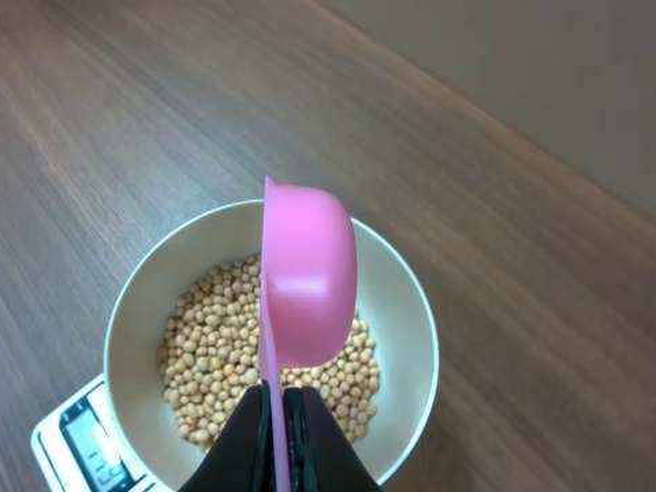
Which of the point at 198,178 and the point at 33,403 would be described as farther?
the point at 198,178

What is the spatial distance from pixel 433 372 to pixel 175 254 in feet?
0.508

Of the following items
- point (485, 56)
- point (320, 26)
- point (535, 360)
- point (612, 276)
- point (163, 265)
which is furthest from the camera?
point (320, 26)

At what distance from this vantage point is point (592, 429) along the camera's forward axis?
31.3 centimetres

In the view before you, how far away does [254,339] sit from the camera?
266 millimetres

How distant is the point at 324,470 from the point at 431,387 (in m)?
0.165

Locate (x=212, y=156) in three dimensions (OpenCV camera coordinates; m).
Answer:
(-0.111, -0.086, 0.414)

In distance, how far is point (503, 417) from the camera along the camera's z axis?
12.30 inches

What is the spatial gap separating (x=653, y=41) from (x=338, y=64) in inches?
10.85

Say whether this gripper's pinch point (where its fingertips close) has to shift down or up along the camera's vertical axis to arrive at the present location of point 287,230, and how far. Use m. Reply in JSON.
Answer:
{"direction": "up", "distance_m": 0.038}

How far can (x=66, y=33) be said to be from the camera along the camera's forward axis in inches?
19.71

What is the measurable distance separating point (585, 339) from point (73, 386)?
14.75 inches

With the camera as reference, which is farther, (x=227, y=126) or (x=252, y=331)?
(x=227, y=126)

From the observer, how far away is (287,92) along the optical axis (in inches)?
18.36

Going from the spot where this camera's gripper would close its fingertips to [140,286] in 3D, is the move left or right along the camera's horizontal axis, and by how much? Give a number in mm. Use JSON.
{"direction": "left", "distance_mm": 95}

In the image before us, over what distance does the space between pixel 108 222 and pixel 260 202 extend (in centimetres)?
18.6

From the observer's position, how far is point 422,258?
37.2 cm

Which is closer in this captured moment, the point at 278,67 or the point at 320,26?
the point at 278,67

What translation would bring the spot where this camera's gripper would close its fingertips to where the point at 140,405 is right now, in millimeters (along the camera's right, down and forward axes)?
(-87, 48, 125)

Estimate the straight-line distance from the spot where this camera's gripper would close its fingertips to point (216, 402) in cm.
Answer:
17.0

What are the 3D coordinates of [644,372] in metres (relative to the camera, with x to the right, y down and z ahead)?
(0.224, 0.090, 0.337)

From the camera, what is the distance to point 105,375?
204mm

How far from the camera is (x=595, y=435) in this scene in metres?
0.311

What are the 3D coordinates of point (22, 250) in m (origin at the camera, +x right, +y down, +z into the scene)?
(-0.258, 0.004, 0.348)

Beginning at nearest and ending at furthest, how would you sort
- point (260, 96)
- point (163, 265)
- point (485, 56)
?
point (163, 265) → point (485, 56) → point (260, 96)

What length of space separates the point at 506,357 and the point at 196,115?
0.356 m

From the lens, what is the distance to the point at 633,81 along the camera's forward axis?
0.357 metres
